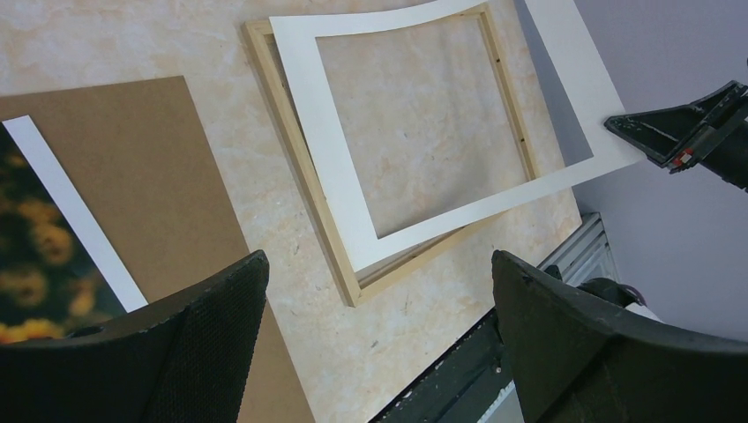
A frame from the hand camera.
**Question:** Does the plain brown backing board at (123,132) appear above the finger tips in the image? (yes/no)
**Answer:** yes

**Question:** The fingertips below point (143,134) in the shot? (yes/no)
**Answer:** yes

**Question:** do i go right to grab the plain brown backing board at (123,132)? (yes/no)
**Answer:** no

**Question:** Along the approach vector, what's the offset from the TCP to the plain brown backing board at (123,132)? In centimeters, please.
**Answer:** 19.2

